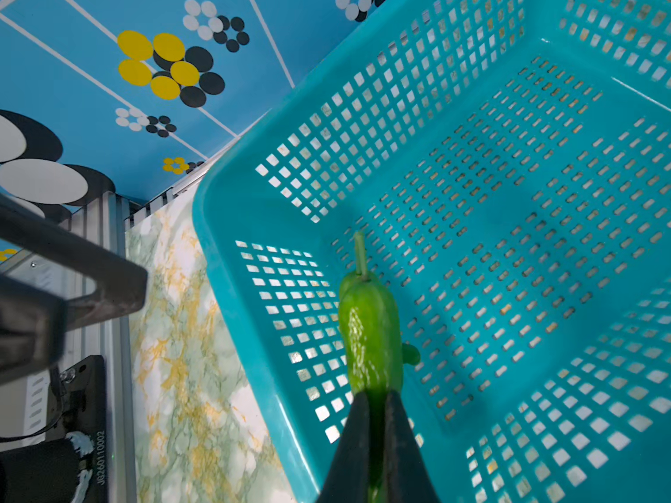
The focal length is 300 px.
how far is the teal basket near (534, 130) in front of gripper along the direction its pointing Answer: 20.0 centimeters
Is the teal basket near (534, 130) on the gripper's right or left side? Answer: Right
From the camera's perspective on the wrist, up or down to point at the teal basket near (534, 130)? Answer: Up
